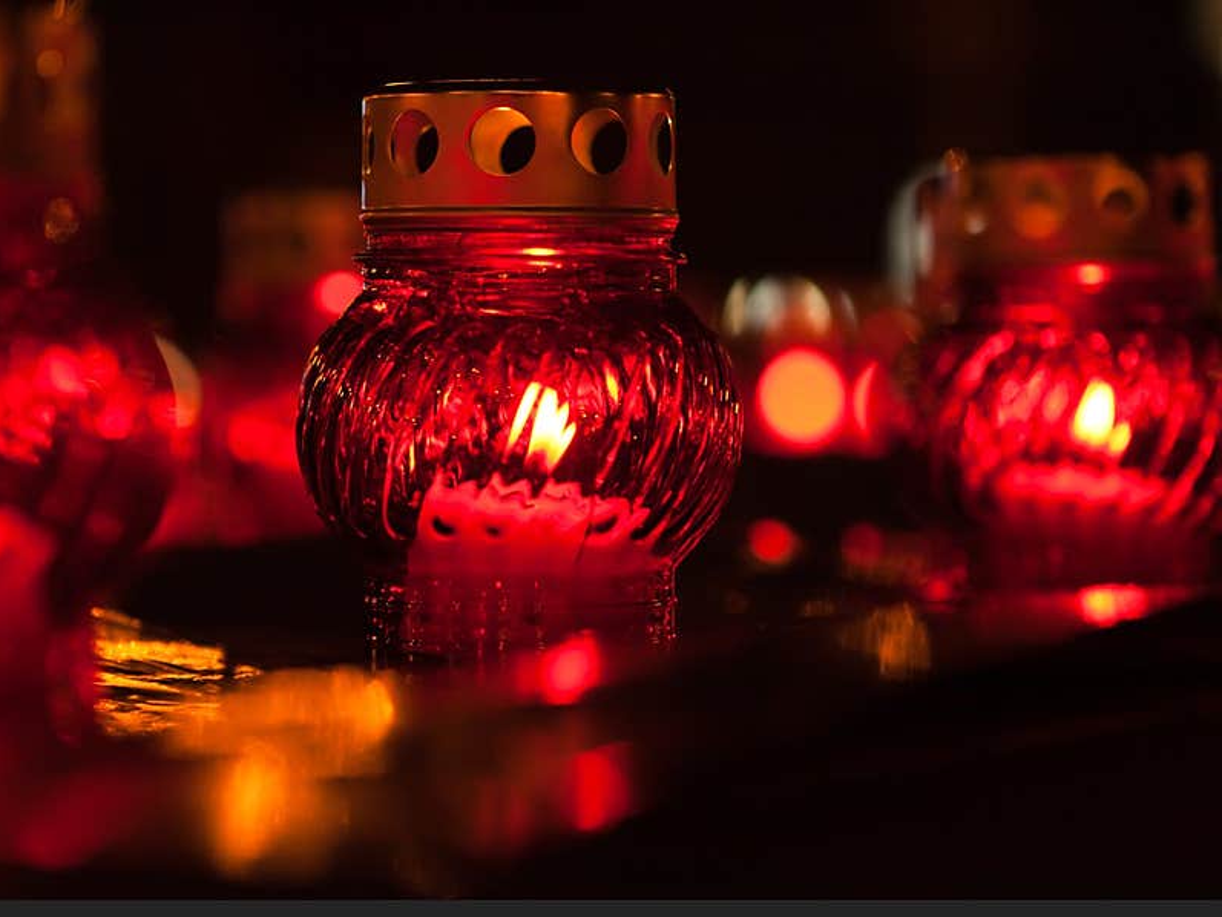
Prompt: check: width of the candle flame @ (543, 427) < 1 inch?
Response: yes

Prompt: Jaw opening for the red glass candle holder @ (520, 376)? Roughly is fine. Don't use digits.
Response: four inches

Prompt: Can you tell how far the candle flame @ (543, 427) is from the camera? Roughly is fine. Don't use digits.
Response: thirty inches

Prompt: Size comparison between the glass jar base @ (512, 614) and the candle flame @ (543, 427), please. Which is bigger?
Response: the glass jar base

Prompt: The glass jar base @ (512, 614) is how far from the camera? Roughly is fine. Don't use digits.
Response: thirty inches

